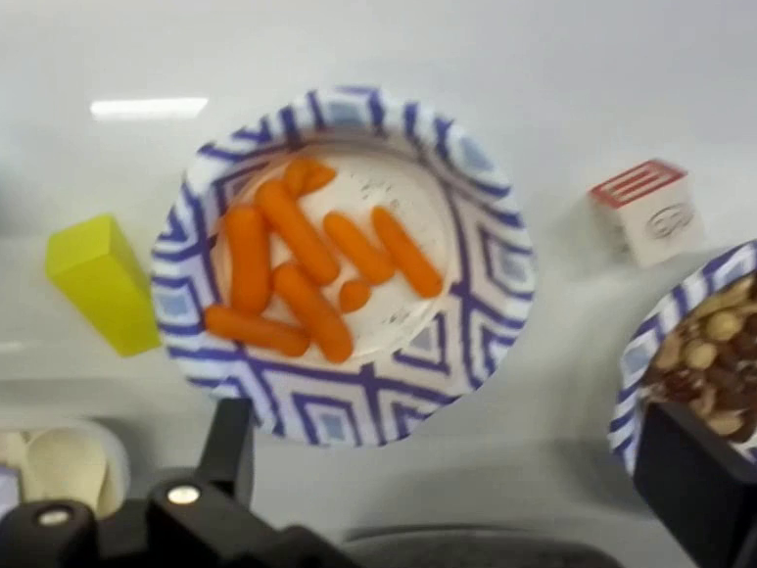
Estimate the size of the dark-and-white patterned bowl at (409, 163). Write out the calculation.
True span ≈ 14.7 cm
Edges: (172, 359), (509, 185)
Apparent span = √((509 - 172)² + (359 - 185)²) = 379 px
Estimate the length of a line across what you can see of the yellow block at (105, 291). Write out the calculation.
True span ≈ 6.3 cm
Edges: (69, 227), (139, 352)
Apparent span = √((139 - 69)² + (352 - 227)²) = 143 px
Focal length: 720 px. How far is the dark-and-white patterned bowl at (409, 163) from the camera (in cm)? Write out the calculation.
Distance = focal length · true span / apparent span = 720 · 14.7 / 379 = 27.9 cm
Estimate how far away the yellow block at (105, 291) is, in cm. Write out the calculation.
Distance = focal length · true span / apparent span = 720 · 6.3 / 143 = 31.7 cm
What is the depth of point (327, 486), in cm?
37.6
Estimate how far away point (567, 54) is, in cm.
28.0
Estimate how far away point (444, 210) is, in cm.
30.1
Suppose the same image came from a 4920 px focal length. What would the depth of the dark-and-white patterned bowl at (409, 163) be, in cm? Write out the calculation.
Distance = focal length · true span / apparent span = 4920 · 14.7 / 379 = 190.8 cm
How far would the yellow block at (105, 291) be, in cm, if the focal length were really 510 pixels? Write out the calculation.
Distance = focal length · true span / apparent span = 510 · 6.3 / 143 = 22.5 cm
